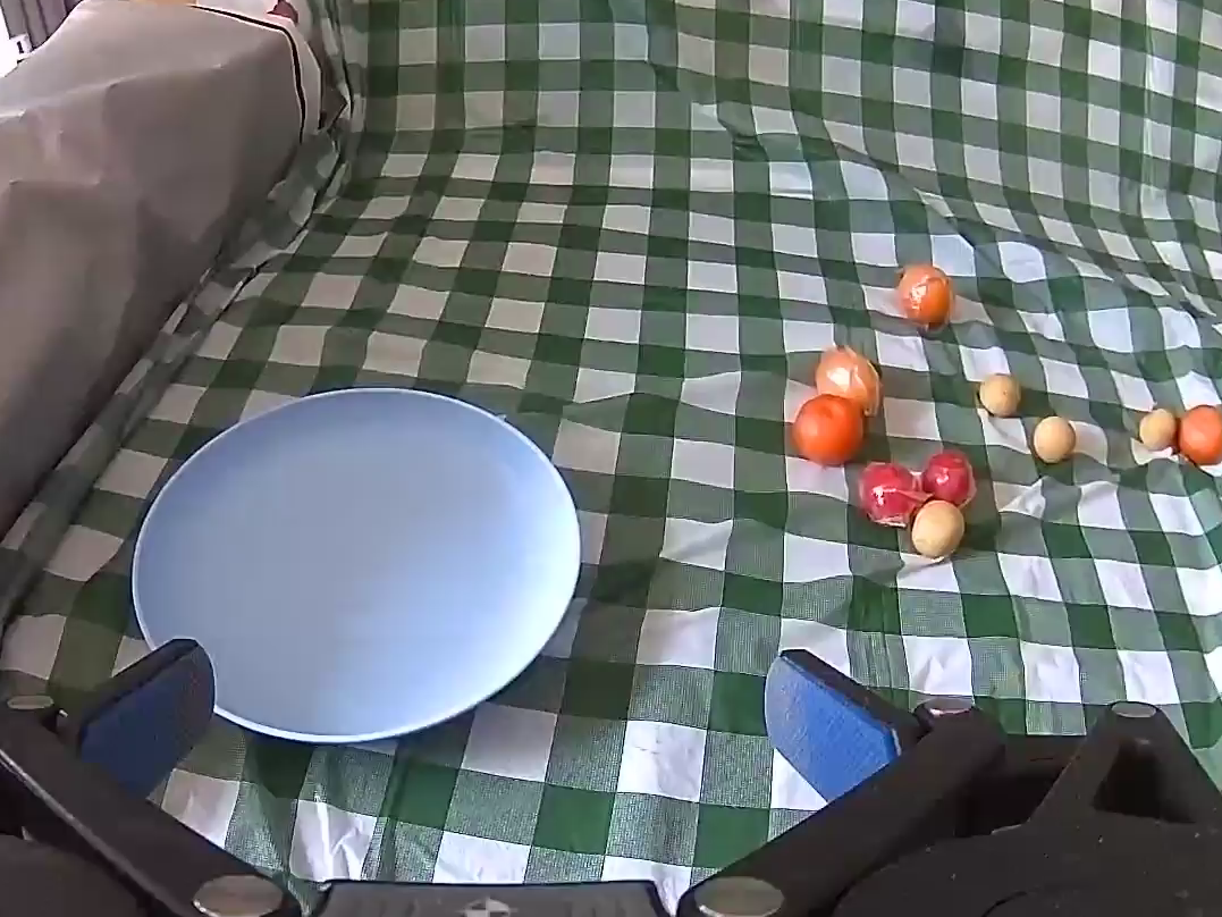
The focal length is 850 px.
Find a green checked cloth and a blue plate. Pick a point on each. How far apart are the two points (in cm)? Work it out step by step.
Green checked cloth: at (710, 11), depth ≈ 59.4 cm
Blue plate: at (370, 560), depth ≈ 38.3 cm
Gap in the image plane ≈ 45.9 cm
Depth gap = 59.4 − 38.3 = 21.1 cm
Total distance = √(gap in the image plane² + depth gap²) = √(45.9² + 21.1²) = 50.5 cm
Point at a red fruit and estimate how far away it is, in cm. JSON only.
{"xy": [950, 477], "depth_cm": 38.3}
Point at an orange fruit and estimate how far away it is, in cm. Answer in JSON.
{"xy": [829, 426], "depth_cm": 41.6}
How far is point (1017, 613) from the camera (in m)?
0.346
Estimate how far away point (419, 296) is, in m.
0.535
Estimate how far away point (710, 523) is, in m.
0.400
